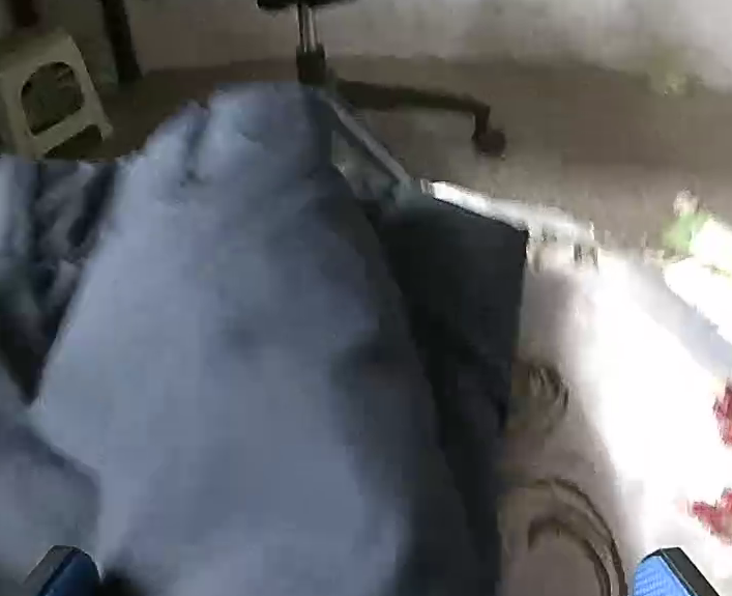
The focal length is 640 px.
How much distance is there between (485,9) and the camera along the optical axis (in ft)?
4.946

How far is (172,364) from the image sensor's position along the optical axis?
0.118 meters

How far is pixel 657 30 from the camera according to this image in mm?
1448

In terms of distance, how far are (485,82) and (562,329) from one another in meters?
1.404

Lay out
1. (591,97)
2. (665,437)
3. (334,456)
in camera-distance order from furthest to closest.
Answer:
(591,97), (665,437), (334,456)

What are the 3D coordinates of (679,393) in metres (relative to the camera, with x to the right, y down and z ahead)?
(0.095, 0.027, 0.174)

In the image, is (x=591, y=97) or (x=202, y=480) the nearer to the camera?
(x=202, y=480)

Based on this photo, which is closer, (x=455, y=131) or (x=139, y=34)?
(x=455, y=131)

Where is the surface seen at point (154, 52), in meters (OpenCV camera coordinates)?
(-0.597, -0.713, 1.652)

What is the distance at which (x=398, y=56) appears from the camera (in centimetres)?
162.1

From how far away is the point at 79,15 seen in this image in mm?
1546

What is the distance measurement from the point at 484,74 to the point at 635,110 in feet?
1.265

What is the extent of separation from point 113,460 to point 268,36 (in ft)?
5.512

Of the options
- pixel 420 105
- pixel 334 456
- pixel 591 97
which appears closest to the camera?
pixel 334 456

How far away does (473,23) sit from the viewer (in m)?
1.535

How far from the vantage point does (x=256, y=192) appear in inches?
5.48

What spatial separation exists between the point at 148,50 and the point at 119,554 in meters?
1.815

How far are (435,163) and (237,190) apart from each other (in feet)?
3.664

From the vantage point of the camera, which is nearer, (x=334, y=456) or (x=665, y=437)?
(x=334, y=456)

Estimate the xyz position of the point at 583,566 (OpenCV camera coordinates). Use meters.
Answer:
(0.055, 0.066, 0.142)

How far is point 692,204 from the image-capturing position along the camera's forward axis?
3.629 feet

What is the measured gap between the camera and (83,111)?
1342mm

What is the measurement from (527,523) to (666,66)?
5.617ft
